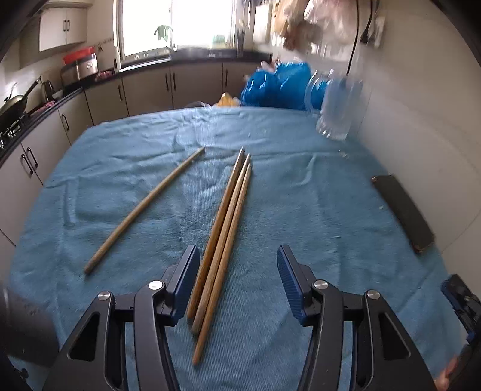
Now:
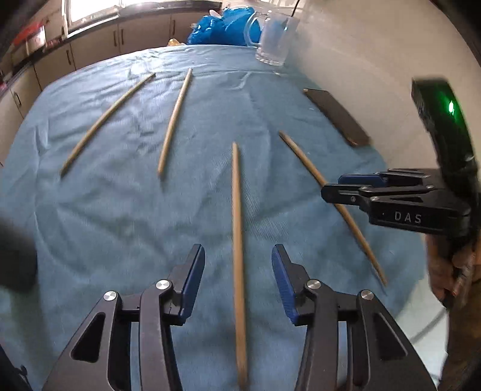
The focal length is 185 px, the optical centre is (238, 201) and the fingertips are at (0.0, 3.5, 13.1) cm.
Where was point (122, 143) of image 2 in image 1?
[158, 262]
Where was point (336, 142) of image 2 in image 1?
[403, 253]
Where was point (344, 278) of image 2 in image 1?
out of view
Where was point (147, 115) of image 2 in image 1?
[192, 221]
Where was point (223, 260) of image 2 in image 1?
out of view
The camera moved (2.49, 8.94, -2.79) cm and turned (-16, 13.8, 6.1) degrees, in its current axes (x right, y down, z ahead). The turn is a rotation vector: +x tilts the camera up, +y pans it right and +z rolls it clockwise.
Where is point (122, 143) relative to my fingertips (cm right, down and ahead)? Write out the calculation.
Same point in image 1: (158, 262)
Lens distortion: too large to triangulate
Estimated depth: about 17.3 cm
Right of the camera: about -13.2 cm
Down from the camera: about -6.6 cm
Offset = (right, down, depth) - fingertips = (-13.2, -6.6, 17.3) - (0.0, 3.5, 13.1) = (-13.2, -10.1, 4.2) cm
Between the fingers? no
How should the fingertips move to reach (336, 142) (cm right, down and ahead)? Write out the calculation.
Same point in image 1: (403, 253)
Lens distortion: too large to triangulate
Estimated depth: about 25.8 cm
Right of the camera: about 15.7 cm
Down from the camera: about -9.5 cm
Offset = (right, down, depth) - fingertips = (15.7, -9.5, 25.8) - (0.0, 3.5, 13.1) = (15.7, -13.0, 12.7) cm
Between the fingers? no
